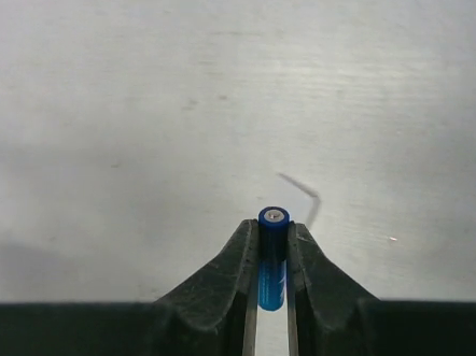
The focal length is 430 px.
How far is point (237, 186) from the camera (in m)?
0.293
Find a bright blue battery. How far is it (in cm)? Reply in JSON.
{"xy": [275, 218], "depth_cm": 14.0}
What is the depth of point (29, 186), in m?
0.363
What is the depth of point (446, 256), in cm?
25.0
